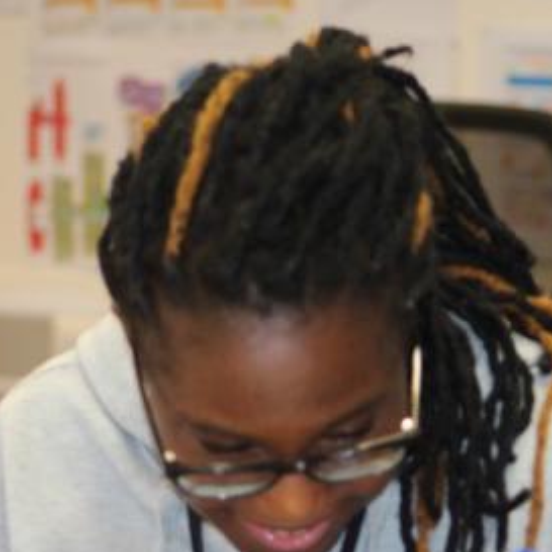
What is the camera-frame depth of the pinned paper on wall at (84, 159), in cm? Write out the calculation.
Edges: (149, 50), (33, 255)
True size across the line of sight ≈ 38.1 cm
Size in the image = sqrt((149 - 33)^2 + (255 - 50)^2) = 236 px
Focal length ≈ 2700 px
Depth = focal length * true size / size in the image = 2700 * 38.1 / 236 = 435.9 cm
